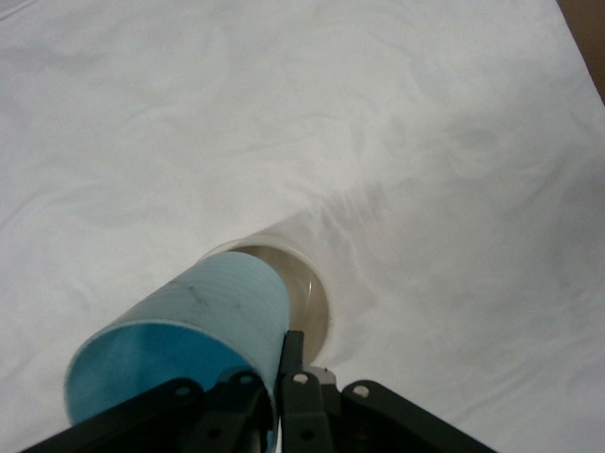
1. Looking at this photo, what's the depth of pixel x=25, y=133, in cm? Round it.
It's about 27 centimetres away.
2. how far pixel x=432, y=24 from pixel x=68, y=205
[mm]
Close to 316 millimetres.
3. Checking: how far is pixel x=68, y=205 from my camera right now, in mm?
279 millimetres from the camera.
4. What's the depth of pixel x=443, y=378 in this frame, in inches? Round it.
Approximately 12 inches.
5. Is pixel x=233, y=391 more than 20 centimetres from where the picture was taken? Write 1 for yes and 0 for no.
0
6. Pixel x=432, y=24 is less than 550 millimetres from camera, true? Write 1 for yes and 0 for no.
1
